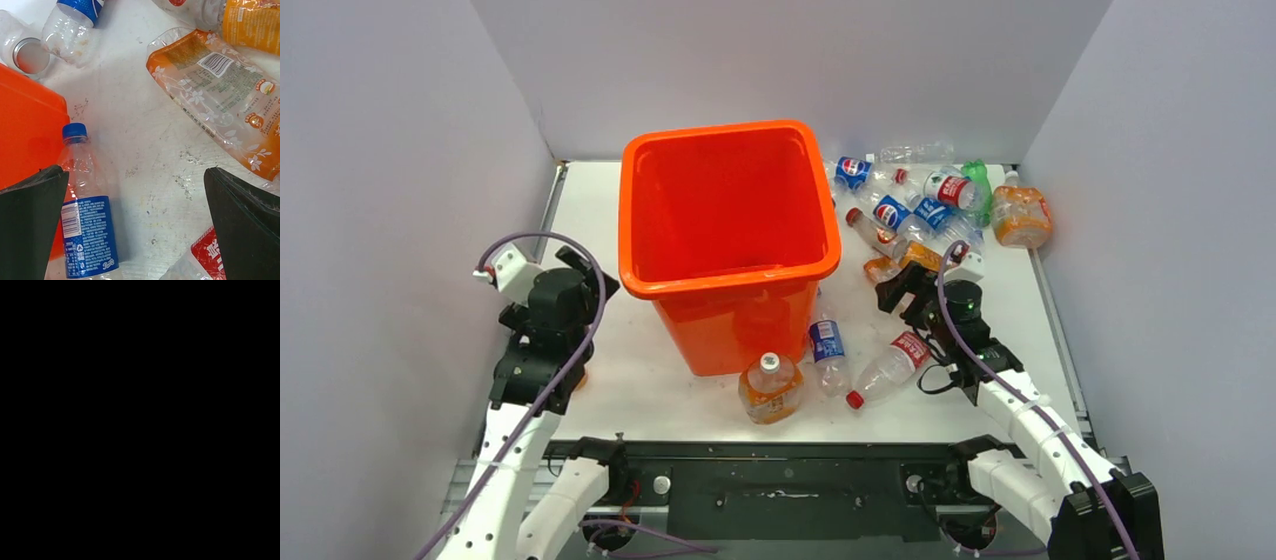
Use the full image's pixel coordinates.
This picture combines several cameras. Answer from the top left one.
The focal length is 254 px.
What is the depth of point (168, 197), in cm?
27.7
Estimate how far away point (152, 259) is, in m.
0.272
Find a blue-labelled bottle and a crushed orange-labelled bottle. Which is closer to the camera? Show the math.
Blue-labelled bottle: pixel (83, 228), depth ≈ 25.9 cm
Crushed orange-labelled bottle: pixel (239, 111), depth ≈ 21.9 cm
Depths: 21.9 < 25.9
Closer to the camera: crushed orange-labelled bottle
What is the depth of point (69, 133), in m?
0.307
